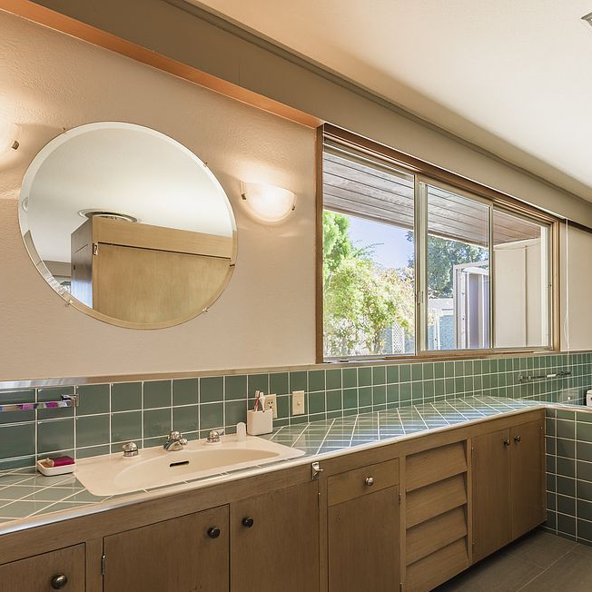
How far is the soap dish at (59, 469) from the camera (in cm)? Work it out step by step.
Endpoints: (36, 466), (76, 466)
Real span ≈ 12.5 cm
Span in pixels = 76 − 36 = 40 px
Focal length ≈ 460 px
Distance from the camera = focal length × real span / span in pixels = 460 × 12.5 / 40 = 143.8 cm
